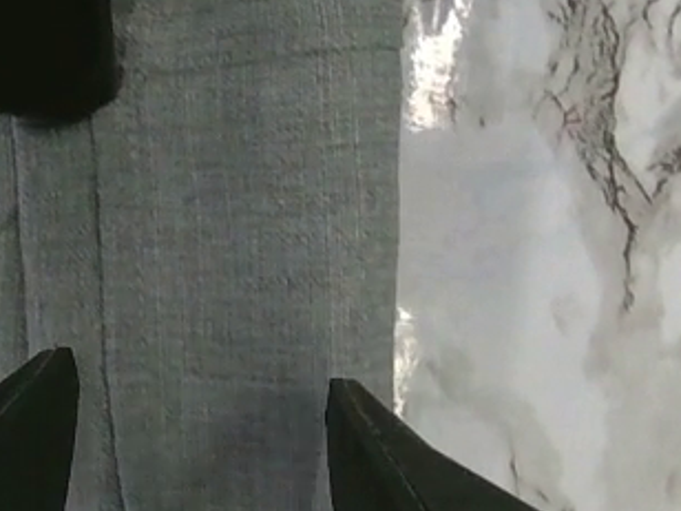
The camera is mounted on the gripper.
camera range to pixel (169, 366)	177mm
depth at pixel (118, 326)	175mm
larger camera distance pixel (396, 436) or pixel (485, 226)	pixel (485, 226)
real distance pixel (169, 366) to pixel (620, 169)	105mm
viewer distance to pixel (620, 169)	195mm
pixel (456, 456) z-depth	193mm
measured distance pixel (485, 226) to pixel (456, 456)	50mm
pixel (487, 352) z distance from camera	192mm
